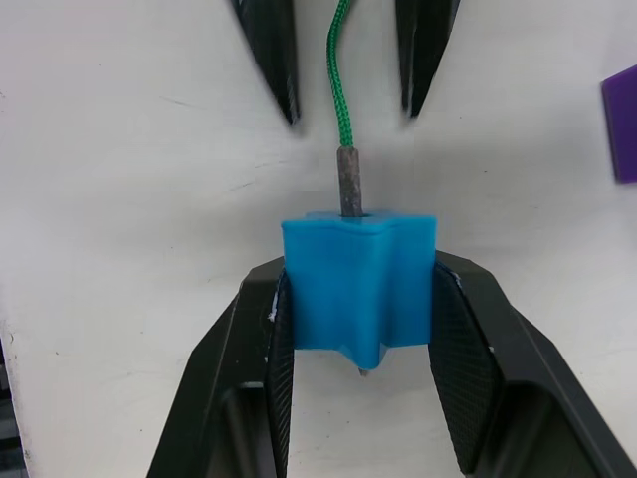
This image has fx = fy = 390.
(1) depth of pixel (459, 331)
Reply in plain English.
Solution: It's 69 mm away.
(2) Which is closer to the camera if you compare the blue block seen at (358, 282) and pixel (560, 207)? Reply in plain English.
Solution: The closer one is the blue block seen at (358, 282).
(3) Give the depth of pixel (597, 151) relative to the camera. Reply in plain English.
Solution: Looks like 101 mm.
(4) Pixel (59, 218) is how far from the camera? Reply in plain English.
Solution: 100 mm or so.
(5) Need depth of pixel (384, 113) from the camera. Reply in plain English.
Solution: Maybe 99 mm.
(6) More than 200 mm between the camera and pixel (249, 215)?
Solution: No
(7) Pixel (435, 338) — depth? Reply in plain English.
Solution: It's roughly 82 mm from the lens.
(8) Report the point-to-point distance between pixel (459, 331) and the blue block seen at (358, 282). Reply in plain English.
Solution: Best guess: 20 mm.
